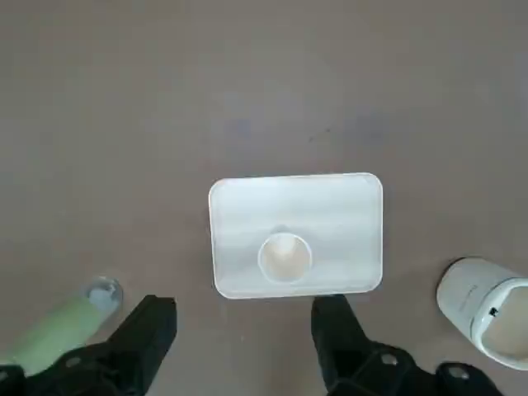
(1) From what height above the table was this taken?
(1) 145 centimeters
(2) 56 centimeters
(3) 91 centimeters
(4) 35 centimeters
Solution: 2
